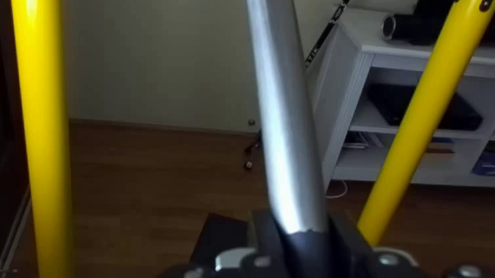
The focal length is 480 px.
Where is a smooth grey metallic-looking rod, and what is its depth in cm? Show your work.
Pixel: (293, 166)
Edges: (258, 97), (305, 90)
Size in the image = sqrt((305 - 258)^2 + (97 - 90)^2) = 48 px
Actual size ≈ 1.6 cm
Distance from the camera = focal length * actual size / size in the image = 480 * 1.6 / 48 = 16.0 cm
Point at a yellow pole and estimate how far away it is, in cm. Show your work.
Pixel: (466, 23)
Edges: (419, 82), (451, 98)
Size in the image = sqrt((451 - 419)^2 + (98 - 82)^2) = 36 px
Actual size ≈ 6.1 cm
Distance from the camera = focal length * actual size / size in the image = 480 * 6.1 / 36 = 81.3 cm
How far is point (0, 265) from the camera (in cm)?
139.3
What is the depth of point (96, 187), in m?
1.80
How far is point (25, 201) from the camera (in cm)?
160.1
